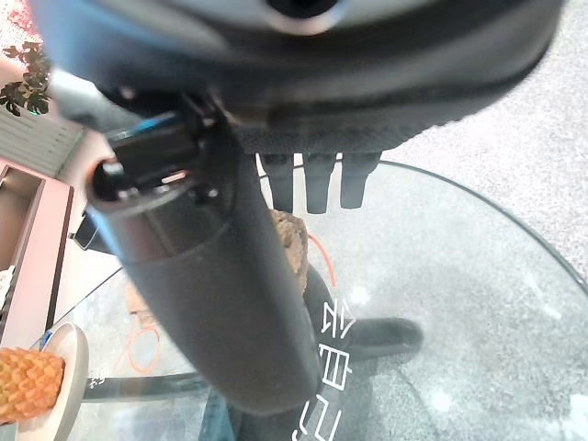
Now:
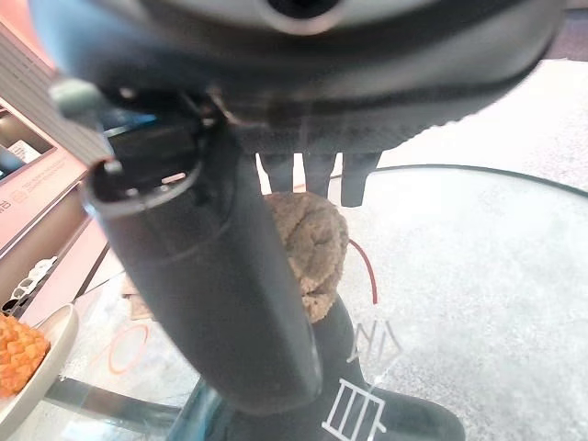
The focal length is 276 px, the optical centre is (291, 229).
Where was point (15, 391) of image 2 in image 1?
[49, 407]
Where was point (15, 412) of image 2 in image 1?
[62, 423]
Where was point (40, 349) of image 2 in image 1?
[57, 367]
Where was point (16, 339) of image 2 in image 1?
[33, 366]
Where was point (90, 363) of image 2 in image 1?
[114, 366]
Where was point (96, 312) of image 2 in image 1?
[97, 322]
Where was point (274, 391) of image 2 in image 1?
on the gripper
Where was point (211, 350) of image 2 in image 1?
on the gripper
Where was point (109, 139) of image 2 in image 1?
on the gripper
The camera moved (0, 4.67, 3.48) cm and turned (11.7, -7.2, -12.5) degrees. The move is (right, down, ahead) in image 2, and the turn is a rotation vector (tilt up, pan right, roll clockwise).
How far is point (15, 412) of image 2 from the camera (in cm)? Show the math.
In image 1: (62, 423)
Lens distortion: too large to triangulate
Depth: about 26.7 cm
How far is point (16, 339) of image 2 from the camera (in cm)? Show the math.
In image 1: (33, 366)
Lens distortion: small
Corrected for the turn = (33, 366) rotated by (-11.7, 7.2, 12.5) degrees = (42, 365)
Disparity in x = 42 - 16 = 26 px
Pixels from centre = 42 - 291 = -249 px
Depth = (focal length * move right - pixels from centre * move ahead) / disparity = (276 * 0 - (-249) * 3.48) / 26 = (0 - (-866.52)) / 26 = 866.52 / 26 = 33.3 cm
